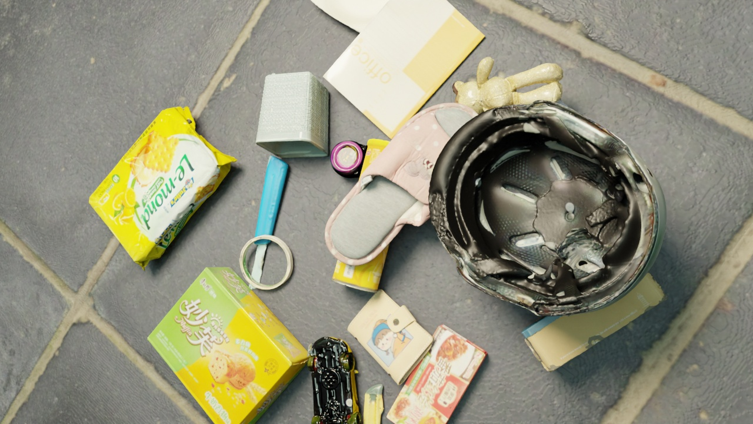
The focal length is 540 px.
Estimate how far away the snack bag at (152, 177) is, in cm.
90.3
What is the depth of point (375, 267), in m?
0.747
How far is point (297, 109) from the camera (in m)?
0.788
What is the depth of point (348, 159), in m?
0.802
